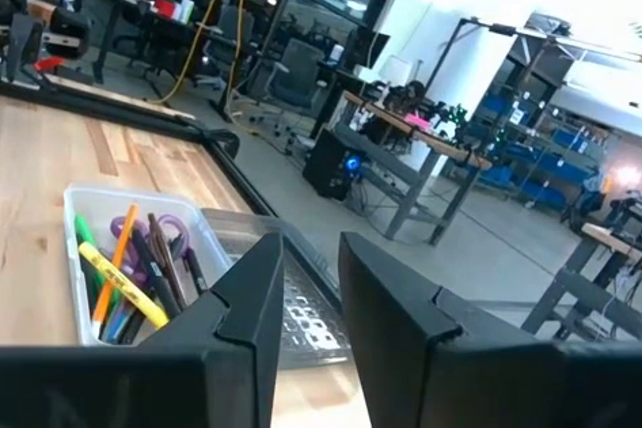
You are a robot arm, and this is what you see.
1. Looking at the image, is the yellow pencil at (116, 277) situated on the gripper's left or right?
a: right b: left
b
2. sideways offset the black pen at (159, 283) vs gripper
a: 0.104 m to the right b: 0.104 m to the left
b
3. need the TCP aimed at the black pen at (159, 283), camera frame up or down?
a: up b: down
b
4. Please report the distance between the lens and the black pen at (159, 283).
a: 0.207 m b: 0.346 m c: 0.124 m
b
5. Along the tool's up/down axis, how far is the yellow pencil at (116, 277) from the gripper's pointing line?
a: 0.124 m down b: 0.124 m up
a
